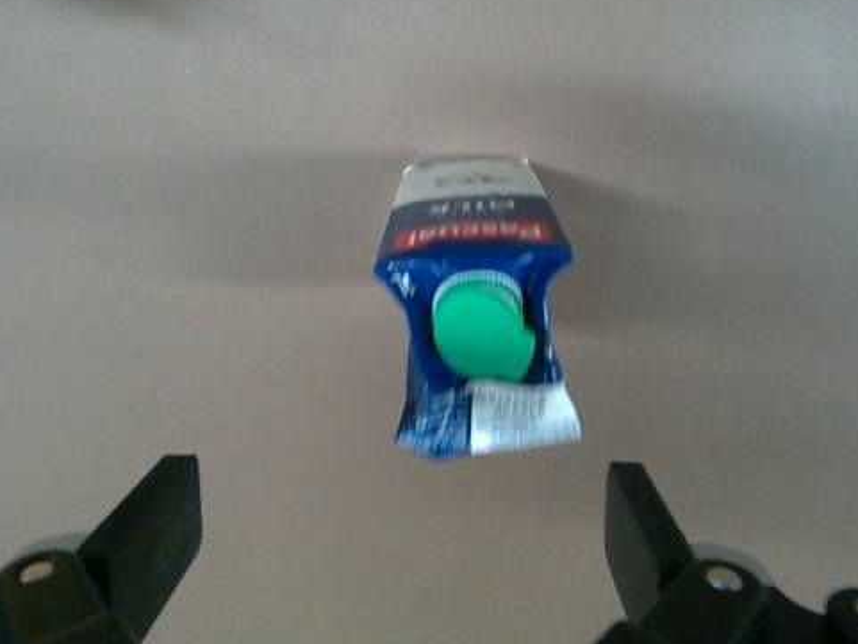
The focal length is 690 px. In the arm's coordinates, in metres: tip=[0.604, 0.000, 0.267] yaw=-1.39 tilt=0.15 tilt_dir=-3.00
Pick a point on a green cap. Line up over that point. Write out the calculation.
Green cap: pixel (484, 341)
Going straight down, the gripper lands at: (418, 367)
Offset right in the picture ≈ 0.022 m
Offset up in the picture ≈ 0.013 m
Picture right, in the arm's axes = (cos(yaw), sin(yaw)) = (cos(-1.39), sin(-1.39)) = (0.180, -0.984)
Picture up, in the arm's axes = (-sin(yaw), cos(yaw)) = (0.984, 0.180)
Move = offset right · picture right + offset up · picture up = 0.022 · (0.180, -0.984) + 0.013 · (0.984, 0.180) = (0.017, -0.019) m
Goal = tip + move = (0.604, 0.000) + (0.017, -0.019) = (0.621, -0.019) m
Length of the move = √(0.017² + (-0.019)²) = 0.025 m
Lined up to begin with (within 0.02 m)? 0.025 ≥ 0.02, so no
